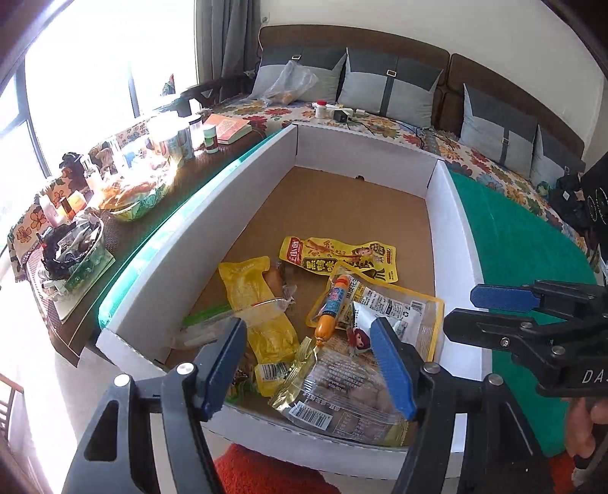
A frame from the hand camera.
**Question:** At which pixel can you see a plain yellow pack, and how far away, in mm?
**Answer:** <246, 282>, 268 millimeters

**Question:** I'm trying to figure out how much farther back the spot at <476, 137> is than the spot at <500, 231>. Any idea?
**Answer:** 529 millimeters

